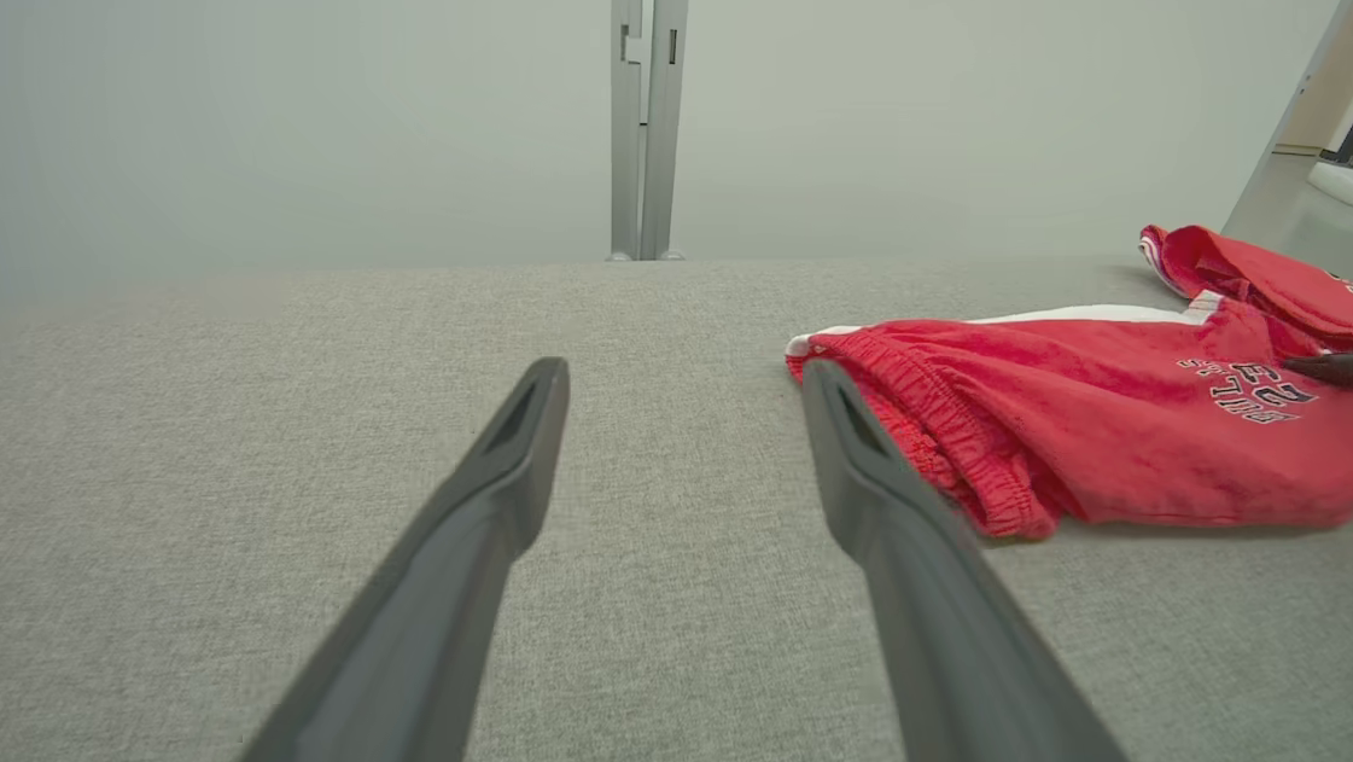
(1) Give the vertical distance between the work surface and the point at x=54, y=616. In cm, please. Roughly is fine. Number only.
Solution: 0
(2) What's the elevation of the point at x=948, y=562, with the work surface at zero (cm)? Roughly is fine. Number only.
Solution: 13
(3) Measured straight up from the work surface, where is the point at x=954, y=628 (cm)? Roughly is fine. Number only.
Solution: 13
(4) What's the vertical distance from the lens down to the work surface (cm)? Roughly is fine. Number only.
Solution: 19
